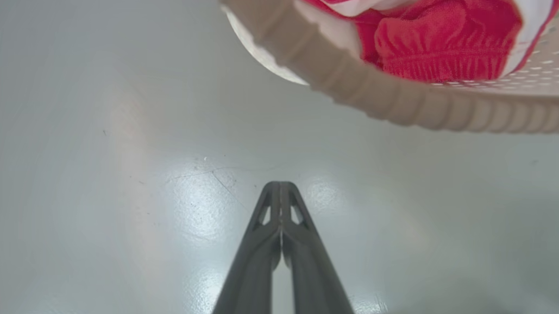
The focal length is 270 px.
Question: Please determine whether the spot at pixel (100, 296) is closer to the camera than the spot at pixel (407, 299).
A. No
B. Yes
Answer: B

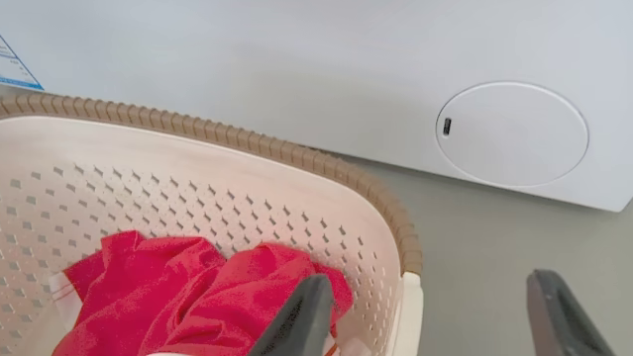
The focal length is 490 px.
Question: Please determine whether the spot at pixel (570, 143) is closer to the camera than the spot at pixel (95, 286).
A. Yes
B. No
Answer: A

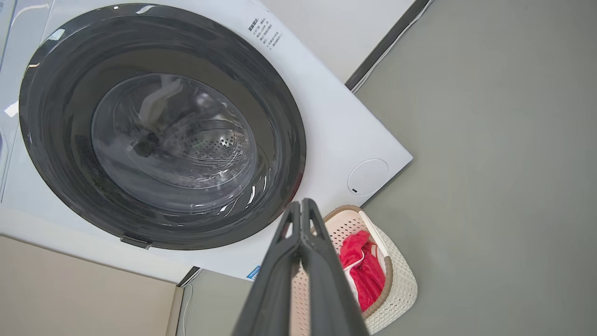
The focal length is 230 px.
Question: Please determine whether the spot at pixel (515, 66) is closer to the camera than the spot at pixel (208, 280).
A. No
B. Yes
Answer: B

